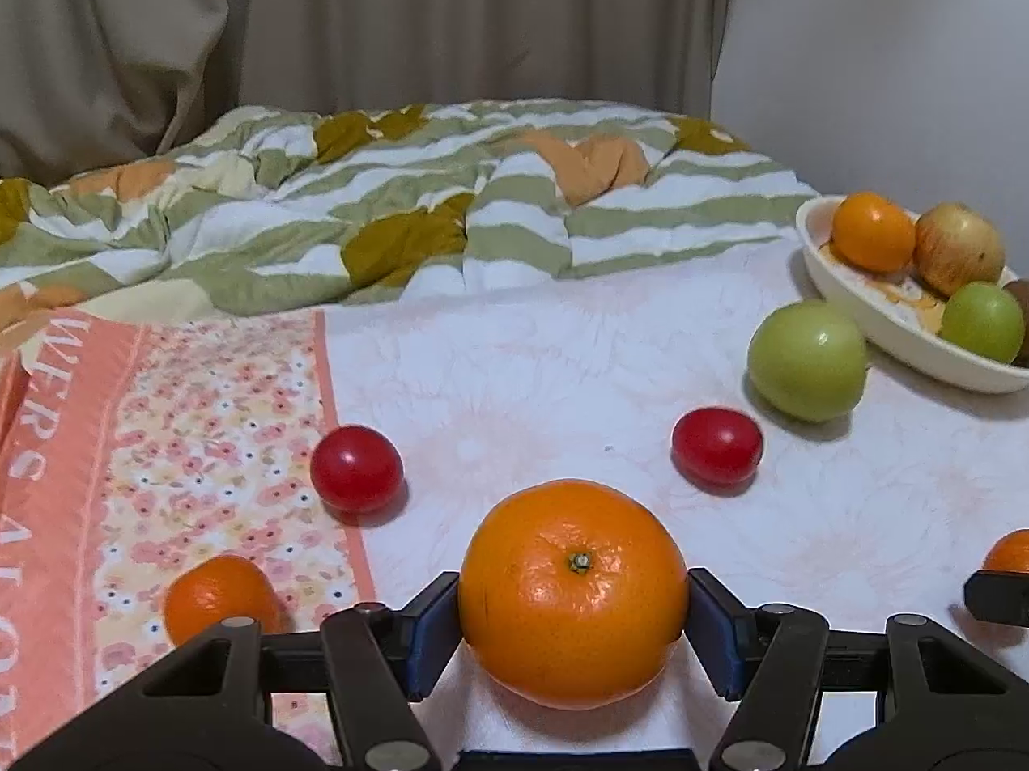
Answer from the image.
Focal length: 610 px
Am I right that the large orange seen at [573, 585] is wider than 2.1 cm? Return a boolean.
True

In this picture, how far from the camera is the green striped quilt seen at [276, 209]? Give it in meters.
Approx. 0.670 m

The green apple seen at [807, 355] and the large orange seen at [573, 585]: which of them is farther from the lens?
The green apple

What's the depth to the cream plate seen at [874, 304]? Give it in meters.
Approx. 0.276 m

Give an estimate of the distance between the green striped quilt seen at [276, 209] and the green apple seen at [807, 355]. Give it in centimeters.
Approx. 70.4 cm

